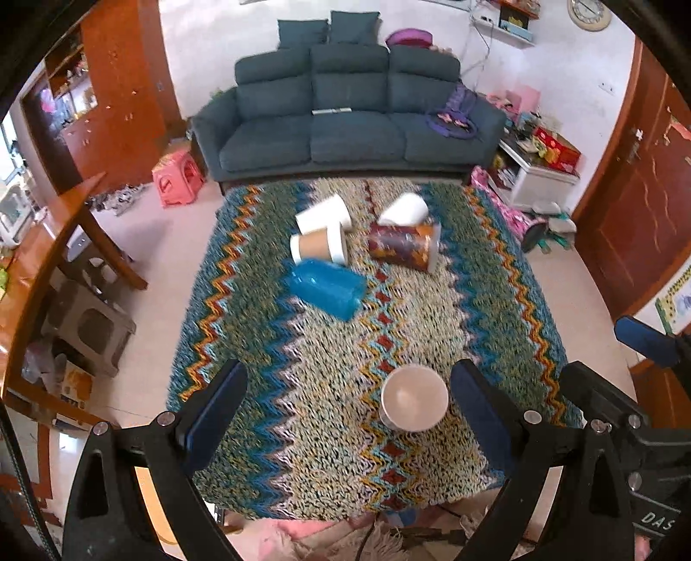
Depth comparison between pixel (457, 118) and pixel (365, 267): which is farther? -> The farther one is pixel (457, 118).
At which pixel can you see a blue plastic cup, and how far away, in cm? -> (324, 288), 36.1 centimeters
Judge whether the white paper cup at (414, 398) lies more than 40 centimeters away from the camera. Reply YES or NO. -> NO
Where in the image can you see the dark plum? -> There isn't a dark plum in this view.
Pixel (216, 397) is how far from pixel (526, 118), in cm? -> That's roughly 257.8 centimeters.
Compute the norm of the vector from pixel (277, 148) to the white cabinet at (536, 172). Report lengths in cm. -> approx 164.6 centimeters
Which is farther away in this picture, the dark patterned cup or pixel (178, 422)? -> The dark patterned cup is deeper.
